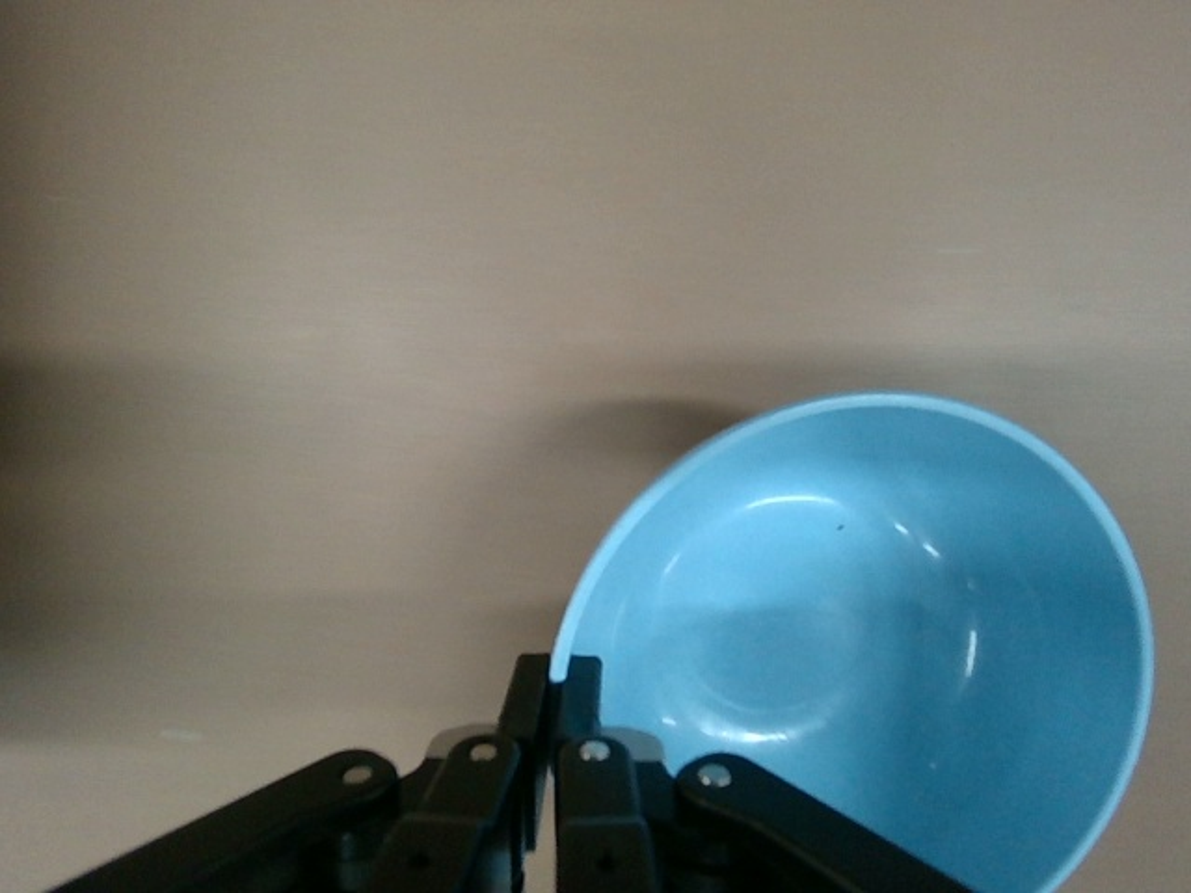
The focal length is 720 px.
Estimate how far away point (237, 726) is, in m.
0.22
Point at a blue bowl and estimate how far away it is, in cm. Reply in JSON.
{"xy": [875, 596], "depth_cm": 18.4}
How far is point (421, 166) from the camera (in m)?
0.20
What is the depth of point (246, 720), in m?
0.22
